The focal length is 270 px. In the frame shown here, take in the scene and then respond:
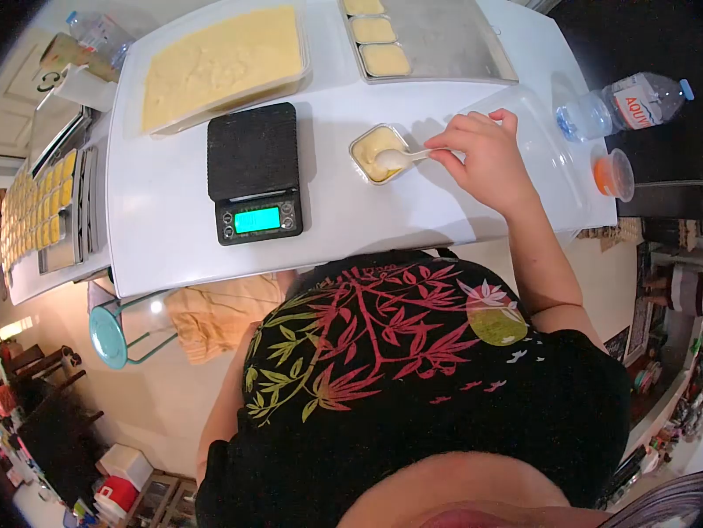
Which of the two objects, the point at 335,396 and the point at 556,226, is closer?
the point at 335,396

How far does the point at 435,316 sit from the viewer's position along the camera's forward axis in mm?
209

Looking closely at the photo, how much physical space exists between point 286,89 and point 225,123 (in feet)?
0.327

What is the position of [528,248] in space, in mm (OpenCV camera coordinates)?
(193, -19, 249)

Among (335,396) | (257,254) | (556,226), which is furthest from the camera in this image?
(556,226)

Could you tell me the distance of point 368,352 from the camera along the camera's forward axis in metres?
0.201

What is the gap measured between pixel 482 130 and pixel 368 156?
0.533 feet

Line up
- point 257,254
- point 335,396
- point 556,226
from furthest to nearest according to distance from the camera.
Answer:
point 556,226, point 257,254, point 335,396

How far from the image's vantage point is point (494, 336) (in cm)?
18.8

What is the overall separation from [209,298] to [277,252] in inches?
40.06

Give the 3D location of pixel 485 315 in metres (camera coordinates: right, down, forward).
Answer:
(0.111, 0.042, 0.203)

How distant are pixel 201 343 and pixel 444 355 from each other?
1.370 meters

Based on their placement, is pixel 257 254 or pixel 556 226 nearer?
pixel 257 254

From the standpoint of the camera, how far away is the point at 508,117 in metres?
0.225

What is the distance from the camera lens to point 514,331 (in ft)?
0.623

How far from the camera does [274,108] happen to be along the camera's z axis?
0.324 metres

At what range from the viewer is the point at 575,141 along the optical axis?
370 mm

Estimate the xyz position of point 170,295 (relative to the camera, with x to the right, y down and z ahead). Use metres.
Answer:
(-0.941, 0.153, 1.166)

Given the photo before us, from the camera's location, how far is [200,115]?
0.296 metres

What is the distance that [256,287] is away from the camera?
1173 mm

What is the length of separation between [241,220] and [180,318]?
1188mm

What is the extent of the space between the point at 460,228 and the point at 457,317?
0.737ft
